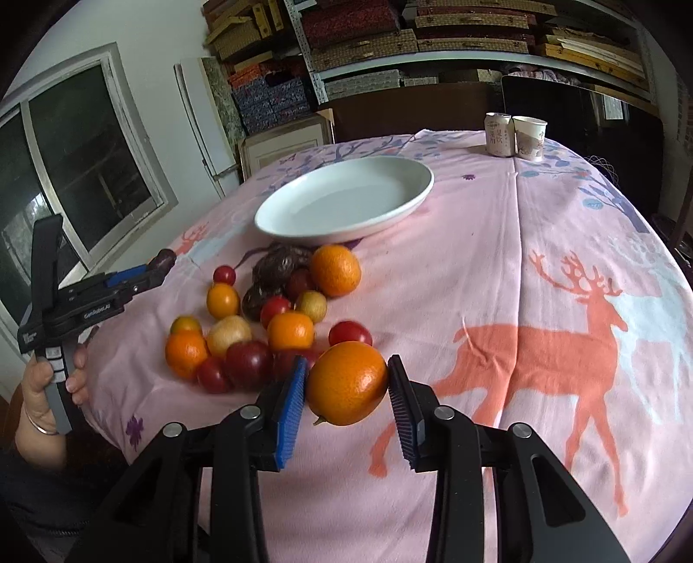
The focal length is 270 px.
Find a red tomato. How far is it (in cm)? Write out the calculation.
Pixel: (345, 331)
Endpoints: (328, 333), (369, 332)
Size in pixels = √((369 - 328)² + (333 - 332)²) = 41 px
True size ≈ 2.8 cm
Distance = focal length × true size / size in pixels = 270 × 2.8 / 41 = 18.4 cm
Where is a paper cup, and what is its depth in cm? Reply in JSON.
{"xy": [530, 130], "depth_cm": 33.9}
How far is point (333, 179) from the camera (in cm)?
43.6
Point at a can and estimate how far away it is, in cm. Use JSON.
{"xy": [499, 126], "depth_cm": 37.8}
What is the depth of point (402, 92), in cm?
97.5
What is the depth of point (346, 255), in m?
0.220
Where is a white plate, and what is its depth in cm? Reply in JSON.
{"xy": [340, 202], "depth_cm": 38.3}
